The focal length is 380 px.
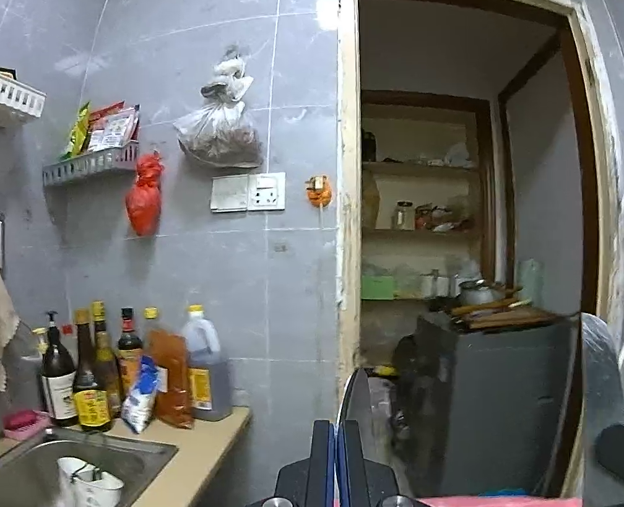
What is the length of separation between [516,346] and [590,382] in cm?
121.5

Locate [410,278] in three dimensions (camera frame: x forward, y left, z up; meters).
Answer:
(2.098, -0.551, -0.131)

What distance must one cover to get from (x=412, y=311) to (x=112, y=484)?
1.839 metres

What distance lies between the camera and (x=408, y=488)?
1563mm

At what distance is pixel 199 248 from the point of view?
0.875 metres

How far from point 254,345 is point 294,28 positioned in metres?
0.812

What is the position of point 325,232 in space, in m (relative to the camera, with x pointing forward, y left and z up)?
(0.855, -0.031, 0.047)

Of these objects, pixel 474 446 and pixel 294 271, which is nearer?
pixel 294 271

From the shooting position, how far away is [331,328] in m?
0.851

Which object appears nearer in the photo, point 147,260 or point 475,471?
point 147,260

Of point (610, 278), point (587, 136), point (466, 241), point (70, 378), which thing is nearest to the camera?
point (70, 378)

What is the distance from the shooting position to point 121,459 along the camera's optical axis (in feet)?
1.935

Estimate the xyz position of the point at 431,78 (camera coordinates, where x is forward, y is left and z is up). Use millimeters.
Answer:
(2037, -676, 1077)

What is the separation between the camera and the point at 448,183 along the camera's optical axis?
216.7 cm

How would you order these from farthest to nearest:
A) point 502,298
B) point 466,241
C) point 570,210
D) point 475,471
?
point 466,241
point 502,298
point 570,210
point 475,471

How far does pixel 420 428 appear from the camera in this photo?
1.503 metres

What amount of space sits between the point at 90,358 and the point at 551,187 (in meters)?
1.732

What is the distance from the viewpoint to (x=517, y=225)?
1.777m

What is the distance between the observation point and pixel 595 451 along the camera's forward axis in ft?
0.336

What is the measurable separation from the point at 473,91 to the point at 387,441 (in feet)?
6.686

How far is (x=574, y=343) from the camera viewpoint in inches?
45.05

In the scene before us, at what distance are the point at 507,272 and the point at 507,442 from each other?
1.009 m
